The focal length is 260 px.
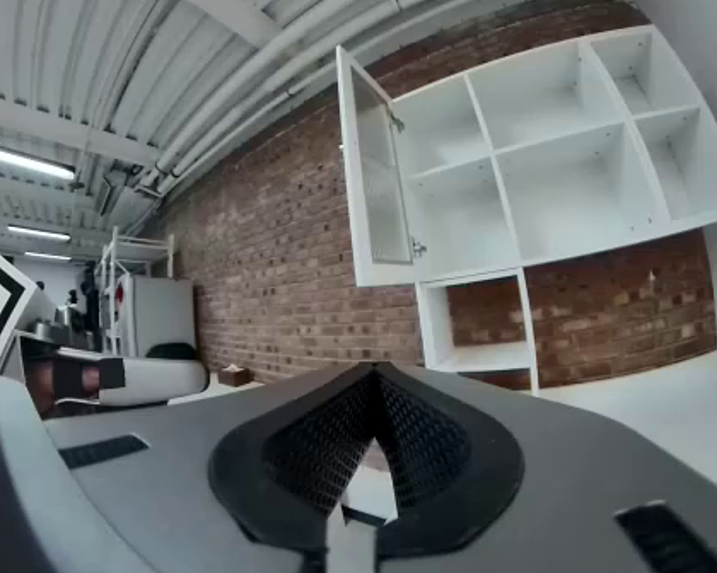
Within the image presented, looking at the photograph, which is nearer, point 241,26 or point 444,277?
point 444,277

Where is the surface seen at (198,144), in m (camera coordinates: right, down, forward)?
(-1.260, -1.032, 1.635)

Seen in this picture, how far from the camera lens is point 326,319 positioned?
1.322 meters

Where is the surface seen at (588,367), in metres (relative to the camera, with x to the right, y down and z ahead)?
(0.771, 0.318, 0.697)

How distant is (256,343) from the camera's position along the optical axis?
164.6cm

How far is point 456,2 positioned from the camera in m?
0.707

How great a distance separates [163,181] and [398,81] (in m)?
2.392

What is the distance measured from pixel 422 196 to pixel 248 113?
146.1 cm

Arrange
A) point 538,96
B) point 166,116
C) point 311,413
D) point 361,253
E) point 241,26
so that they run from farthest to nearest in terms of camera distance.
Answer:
point 166,116, point 241,26, point 538,96, point 361,253, point 311,413

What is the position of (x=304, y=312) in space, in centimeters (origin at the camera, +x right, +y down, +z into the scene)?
(-28.9, 14.5, 140.2)

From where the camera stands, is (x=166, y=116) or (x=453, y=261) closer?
(x=453, y=261)

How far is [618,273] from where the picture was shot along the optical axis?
0.626 m

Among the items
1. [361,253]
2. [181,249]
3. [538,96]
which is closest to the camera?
[361,253]

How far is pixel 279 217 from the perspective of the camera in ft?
4.951

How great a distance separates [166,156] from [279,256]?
1.420m

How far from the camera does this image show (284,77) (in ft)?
3.757

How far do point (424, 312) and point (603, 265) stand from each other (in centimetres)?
65.0

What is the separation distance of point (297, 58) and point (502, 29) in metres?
1.082

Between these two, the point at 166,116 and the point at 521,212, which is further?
the point at 166,116

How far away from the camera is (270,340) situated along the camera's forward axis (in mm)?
1570

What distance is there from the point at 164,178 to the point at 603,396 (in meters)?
3.342

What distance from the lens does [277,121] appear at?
1549mm

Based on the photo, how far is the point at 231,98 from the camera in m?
1.470
